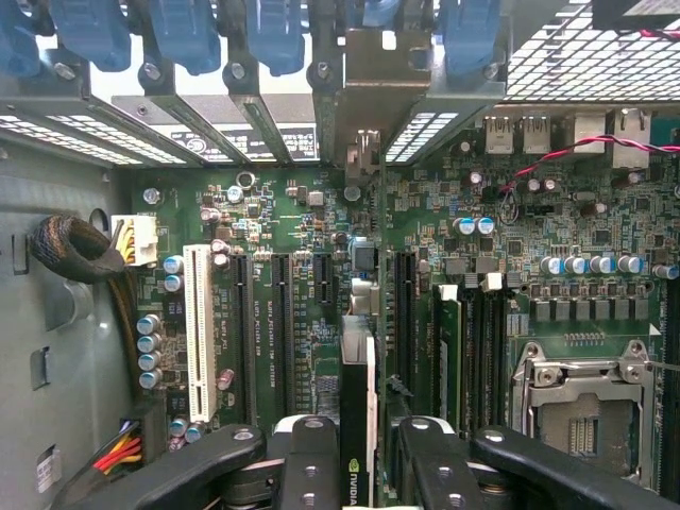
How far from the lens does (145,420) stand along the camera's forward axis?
0.634 ft

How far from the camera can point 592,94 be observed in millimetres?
164

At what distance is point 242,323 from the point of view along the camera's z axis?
0.21 m

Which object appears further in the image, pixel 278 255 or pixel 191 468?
pixel 278 255

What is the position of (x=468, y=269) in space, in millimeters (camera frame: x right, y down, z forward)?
(66, 5, 213)

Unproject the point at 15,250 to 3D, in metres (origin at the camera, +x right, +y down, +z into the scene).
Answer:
(-0.110, -0.003, 0.141)

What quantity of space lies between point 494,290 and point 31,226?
0.634 feet

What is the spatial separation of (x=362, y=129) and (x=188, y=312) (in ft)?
0.41

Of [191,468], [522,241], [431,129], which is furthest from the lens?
[522,241]

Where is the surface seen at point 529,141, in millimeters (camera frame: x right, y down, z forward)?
(90, -56, 196)

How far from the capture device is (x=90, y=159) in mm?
175

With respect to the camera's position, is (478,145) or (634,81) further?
(478,145)

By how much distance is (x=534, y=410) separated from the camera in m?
0.22

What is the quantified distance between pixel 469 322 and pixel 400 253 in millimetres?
50

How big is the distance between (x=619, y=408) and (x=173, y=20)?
0.854 ft

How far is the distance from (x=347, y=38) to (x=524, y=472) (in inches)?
4.03

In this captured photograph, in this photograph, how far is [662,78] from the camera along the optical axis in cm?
14.6

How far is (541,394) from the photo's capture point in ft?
0.70

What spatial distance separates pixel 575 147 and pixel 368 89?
126 mm

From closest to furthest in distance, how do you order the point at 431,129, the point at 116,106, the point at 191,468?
the point at 191,468 → the point at 116,106 → the point at 431,129

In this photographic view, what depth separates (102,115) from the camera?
115 millimetres

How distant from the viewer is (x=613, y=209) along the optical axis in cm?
21.4

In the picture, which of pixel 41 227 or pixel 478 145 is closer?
pixel 41 227
